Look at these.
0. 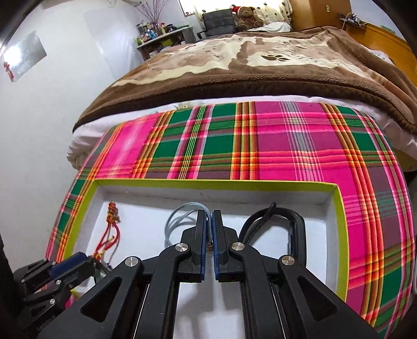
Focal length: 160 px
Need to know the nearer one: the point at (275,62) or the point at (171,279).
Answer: The point at (171,279)
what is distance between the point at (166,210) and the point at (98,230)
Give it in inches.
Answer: 4.3 inches
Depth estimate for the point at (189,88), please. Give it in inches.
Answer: 14.3 inches
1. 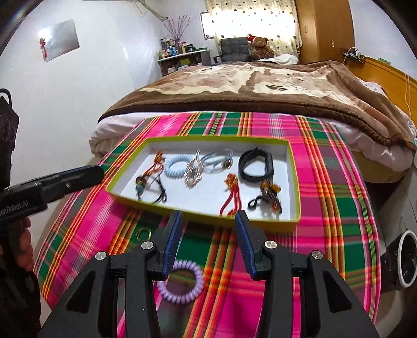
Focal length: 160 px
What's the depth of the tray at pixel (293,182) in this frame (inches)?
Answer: 7.6 inches
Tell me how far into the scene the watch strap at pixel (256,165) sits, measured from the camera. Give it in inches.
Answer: 9.9 inches
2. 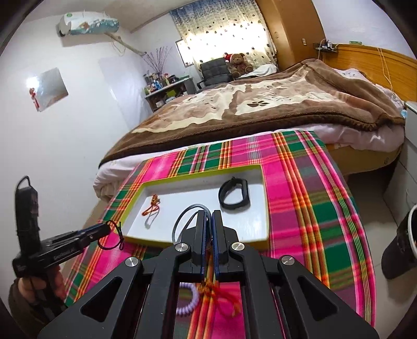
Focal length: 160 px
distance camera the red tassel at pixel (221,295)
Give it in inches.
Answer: 6.3 inches
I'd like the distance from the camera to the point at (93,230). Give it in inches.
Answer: 7.1 inches
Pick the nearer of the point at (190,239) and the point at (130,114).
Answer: The point at (190,239)
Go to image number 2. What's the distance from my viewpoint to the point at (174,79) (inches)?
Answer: 88.9 inches
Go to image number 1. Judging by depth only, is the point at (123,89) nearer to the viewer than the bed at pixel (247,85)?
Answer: No
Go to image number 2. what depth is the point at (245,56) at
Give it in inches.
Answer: 76.9 inches
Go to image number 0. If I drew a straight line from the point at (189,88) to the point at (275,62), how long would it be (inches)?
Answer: 16.7 inches
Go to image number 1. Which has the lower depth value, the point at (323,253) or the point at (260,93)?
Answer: The point at (323,253)
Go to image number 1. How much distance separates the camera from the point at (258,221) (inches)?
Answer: 6.0 inches
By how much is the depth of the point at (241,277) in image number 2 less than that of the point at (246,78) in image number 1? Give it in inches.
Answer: 34.2 inches
